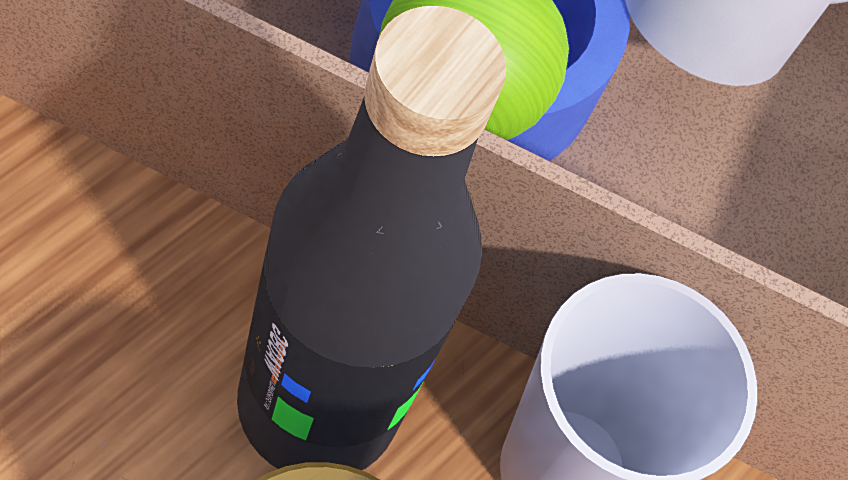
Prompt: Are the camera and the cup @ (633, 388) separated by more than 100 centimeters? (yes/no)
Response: no

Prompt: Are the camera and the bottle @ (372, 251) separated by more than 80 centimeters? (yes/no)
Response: no

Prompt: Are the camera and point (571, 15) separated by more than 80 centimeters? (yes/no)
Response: no

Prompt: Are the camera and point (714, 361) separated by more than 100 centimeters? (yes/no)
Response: no

